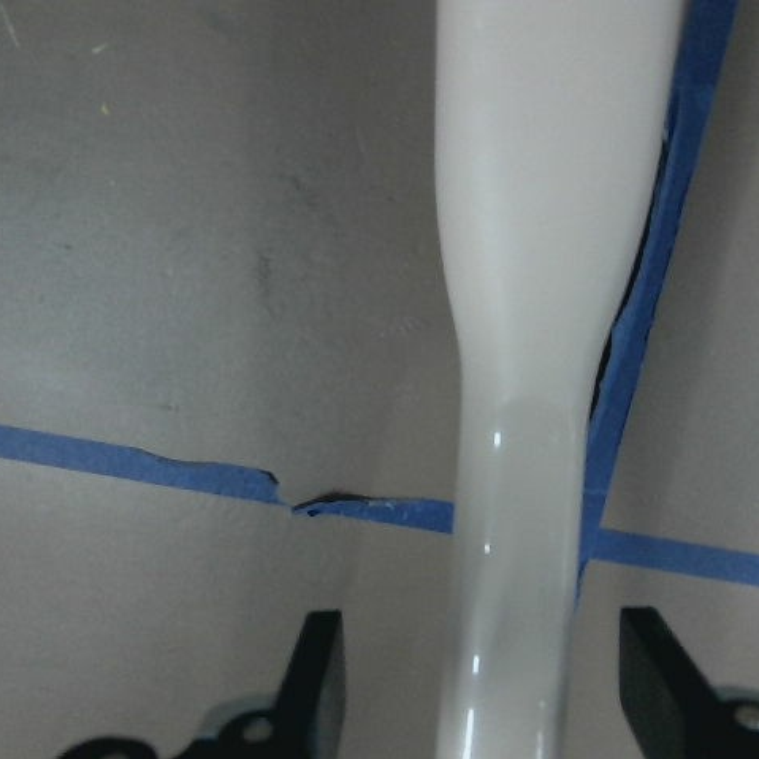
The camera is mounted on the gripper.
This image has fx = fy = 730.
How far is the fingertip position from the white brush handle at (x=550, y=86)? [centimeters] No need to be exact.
11 cm
